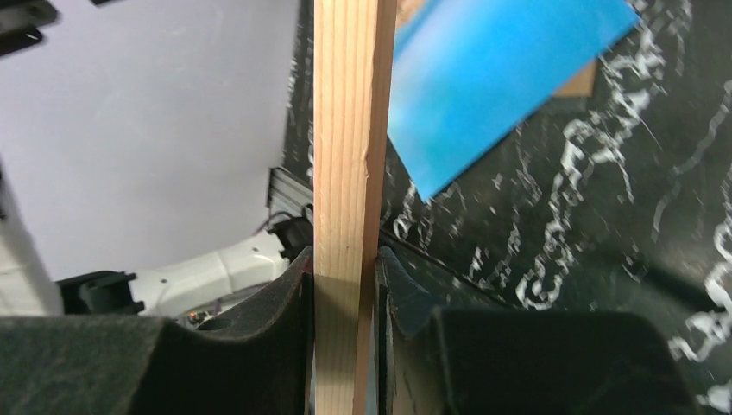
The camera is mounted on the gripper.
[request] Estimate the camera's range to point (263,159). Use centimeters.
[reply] 82.7 cm
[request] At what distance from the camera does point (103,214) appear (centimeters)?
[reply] 66.5 cm
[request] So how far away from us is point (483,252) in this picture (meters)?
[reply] 0.462 m
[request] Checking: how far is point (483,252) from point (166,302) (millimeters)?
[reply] 396 mm
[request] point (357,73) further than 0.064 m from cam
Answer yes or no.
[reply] yes
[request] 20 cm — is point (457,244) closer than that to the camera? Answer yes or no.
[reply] no
